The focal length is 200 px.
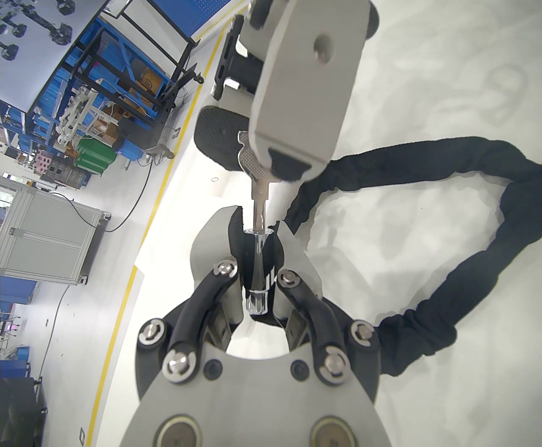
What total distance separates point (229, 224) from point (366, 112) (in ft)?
0.718

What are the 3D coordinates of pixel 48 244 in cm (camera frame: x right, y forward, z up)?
(-242.4, 218.1, -18.4)

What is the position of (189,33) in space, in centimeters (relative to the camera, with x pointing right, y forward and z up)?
(-103.8, 284.3, 291.9)

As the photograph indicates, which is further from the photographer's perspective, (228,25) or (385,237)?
(228,25)

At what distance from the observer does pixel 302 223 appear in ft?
0.713

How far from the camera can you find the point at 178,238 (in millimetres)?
280

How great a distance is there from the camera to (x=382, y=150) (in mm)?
179

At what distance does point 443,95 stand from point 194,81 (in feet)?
9.599

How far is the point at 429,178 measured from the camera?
15.8 cm

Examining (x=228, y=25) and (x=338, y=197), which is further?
(x=228, y=25)

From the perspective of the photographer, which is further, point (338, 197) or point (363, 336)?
point (338, 197)

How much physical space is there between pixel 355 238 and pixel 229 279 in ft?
0.458

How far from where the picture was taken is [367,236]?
0.176 m

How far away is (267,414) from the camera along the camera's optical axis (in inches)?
1.99

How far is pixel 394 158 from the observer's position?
17.0cm

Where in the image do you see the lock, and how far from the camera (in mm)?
(256, 275), 109 mm

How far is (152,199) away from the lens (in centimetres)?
200.7

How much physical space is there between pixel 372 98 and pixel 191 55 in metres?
3.820
